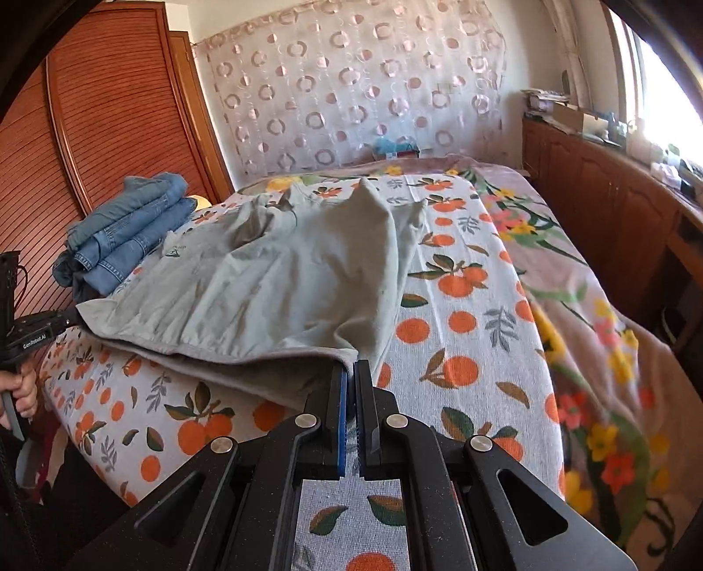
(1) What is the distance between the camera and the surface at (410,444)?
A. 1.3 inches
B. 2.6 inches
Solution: B
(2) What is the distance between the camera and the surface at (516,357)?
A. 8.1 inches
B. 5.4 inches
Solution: B
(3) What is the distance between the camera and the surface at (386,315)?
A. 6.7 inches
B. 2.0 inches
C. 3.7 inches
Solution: A
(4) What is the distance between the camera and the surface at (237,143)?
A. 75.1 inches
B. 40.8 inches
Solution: A
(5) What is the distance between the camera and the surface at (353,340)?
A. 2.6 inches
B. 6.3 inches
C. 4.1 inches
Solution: B
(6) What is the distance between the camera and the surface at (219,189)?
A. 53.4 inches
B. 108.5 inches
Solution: A
